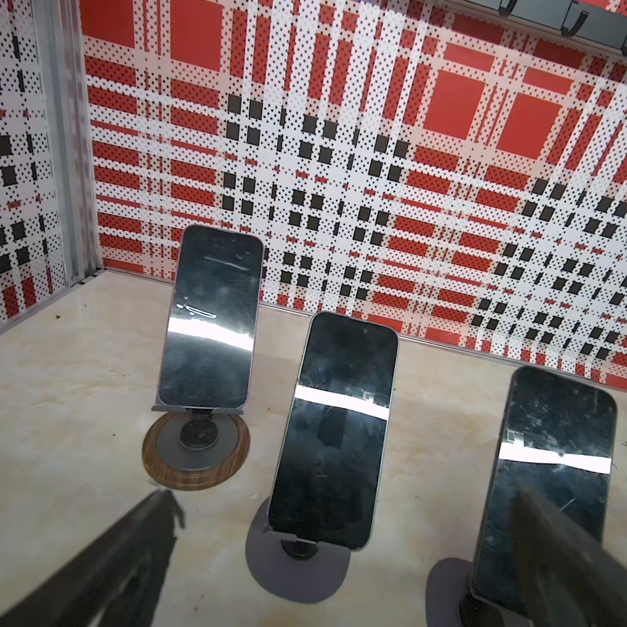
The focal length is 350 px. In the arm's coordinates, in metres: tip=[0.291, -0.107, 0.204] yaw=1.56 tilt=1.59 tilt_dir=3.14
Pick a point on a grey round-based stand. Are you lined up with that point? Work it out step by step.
Grey round-based stand: at (273, 566)
Where the gripper would land if it went straight down: below the picture
Error right in the picture ≈ -0.004 m
Error up in the picture ≈ 0.098 m
Picture right, in the arm's axes = (cos(yaw), sin(yaw)) = (cos(1.56), sin(1.56)) = (0.011, 1.000)
Picture up, in the arm's axes = (-sin(yaw), cos(yaw)) = (-1.000, 0.011)
Move = error right × picture right + error up × picture up = -0.004 × (0.011, 1.000) + 0.098 × (-1.000, 0.011) = (-0.098, -0.003) m
New position = tip + move = (0.291, -0.107) + (-0.098, -0.003) = (0.193, -0.110) m
Distance to move = √((-0.098)² + (-0.003)²) = 0.098 m
Lined up (within 0.02 m)? 0.098 ≥ 0.02, so no
